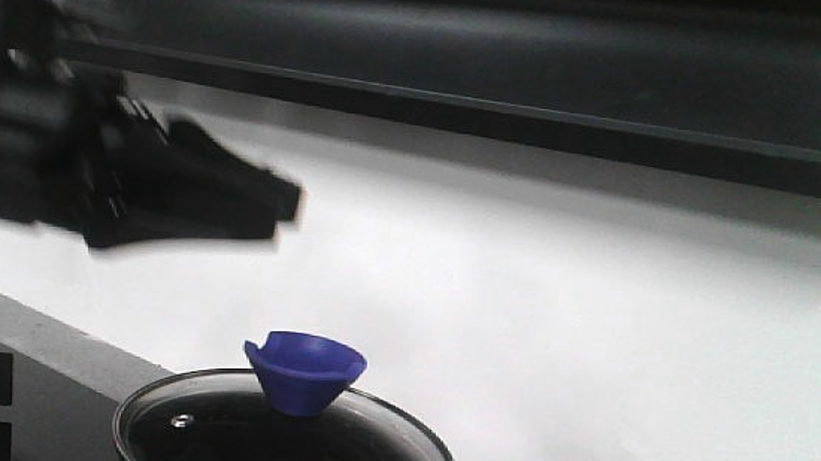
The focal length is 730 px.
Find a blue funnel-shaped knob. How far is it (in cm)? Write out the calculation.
Position in the image: (291, 379)
Edges: (257, 373), (360, 373)
Size in pixels = 360 - 257 = 103 px
Physical size ≈ 5.0 cm
Distance from the camera = focal length * physical size / size in pixels = 730 * 5.0 / 103 = 35.4 cm
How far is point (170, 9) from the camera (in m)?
0.663
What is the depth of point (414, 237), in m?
0.607
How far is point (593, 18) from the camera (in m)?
0.479
